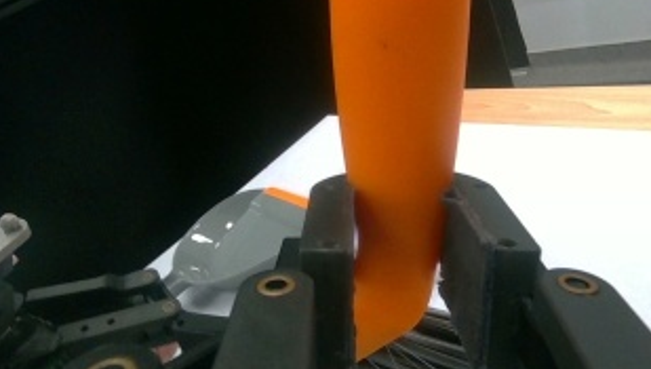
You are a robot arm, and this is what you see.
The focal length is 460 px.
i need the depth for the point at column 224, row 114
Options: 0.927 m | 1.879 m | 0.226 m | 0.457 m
0.927 m
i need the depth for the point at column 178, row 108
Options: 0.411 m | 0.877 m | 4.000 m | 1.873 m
0.877 m
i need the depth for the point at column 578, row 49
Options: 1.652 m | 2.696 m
1.652 m
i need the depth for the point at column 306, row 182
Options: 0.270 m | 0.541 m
0.541 m
